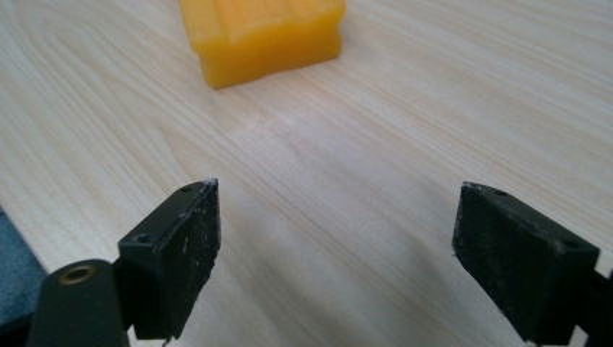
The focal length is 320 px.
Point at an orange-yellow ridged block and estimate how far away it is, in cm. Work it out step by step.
Position in the image: (256, 38)
Edge pixels: (191, 44), (340, 44)
Apparent size = 340 - 191 = 149 px
Real size ~ 6.9 cm
Depth = focal length * real size / apparent size = 320 * 6.9 / 149 = 14.8 cm
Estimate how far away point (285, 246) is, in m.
0.118
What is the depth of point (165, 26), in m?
0.178
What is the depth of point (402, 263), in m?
0.114
